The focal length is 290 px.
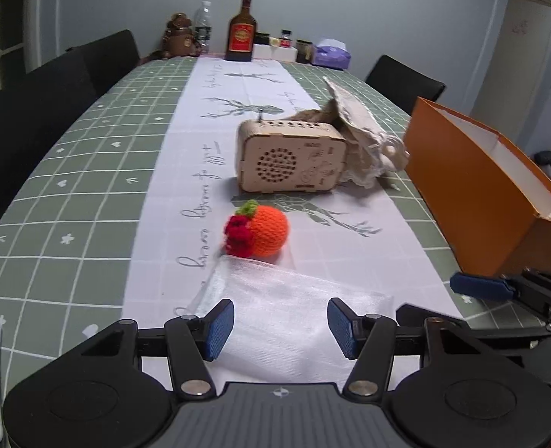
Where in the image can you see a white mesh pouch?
[287,310]

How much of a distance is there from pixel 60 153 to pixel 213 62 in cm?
66.4

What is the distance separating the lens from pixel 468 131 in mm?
410

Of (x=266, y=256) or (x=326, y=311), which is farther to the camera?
(x=266, y=256)

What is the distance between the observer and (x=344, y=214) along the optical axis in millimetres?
308

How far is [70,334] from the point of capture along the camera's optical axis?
15.7 centimetres

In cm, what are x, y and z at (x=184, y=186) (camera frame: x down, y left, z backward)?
(-4.2, 10.0, -30.2)

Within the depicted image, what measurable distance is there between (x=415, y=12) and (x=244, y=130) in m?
1.267

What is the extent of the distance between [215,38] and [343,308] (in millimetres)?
1128

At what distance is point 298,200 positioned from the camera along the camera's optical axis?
1.025 feet

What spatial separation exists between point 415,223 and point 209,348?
30.1 cm

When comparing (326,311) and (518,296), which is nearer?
(518,296)

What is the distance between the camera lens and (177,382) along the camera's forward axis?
5.9 centimetres

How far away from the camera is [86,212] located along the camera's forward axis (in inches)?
9.81

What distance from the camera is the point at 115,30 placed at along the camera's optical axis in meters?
0.792

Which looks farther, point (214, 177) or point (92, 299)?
point (214, 177)

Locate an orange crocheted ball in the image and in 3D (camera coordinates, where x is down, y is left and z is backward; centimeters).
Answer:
(258, 230), at (0.5, 1.3, -22.0)

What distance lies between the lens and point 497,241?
0.219m

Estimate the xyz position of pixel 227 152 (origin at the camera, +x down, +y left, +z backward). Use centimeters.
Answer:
(-9.5, 6.5, -36.9)
